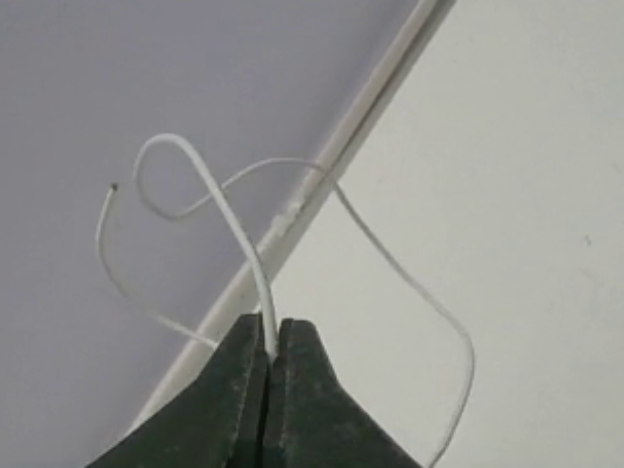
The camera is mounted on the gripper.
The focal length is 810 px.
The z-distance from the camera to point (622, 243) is 37.9 centimetres.
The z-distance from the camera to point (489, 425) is 36.9 centimetres.
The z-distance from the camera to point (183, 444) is 8.5 centimetres.
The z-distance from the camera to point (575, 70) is 46.2 centimetres.
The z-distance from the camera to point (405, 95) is 54.9 centimetres.
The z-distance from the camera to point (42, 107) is 44.9 centimetres.
